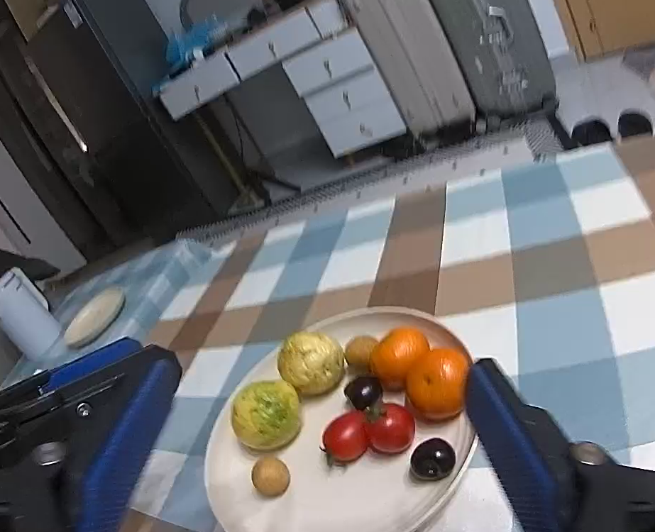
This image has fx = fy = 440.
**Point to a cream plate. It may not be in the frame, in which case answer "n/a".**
(333, 529)

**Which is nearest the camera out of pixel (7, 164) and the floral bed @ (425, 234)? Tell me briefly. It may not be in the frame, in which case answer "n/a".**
n/a

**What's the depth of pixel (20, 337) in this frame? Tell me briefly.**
The depth of pixel (20, 337) is 0.960 meters.

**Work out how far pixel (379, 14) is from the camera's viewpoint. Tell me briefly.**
The camera's distance to pixel (379, 14) comes out to 1.438 meters.

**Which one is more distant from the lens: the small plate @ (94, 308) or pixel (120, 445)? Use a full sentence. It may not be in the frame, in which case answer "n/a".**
Checking the small plate @ (94, 308) against pixel (120, 445), the farther from the camera turns out to be the small plate @ (94, 308).

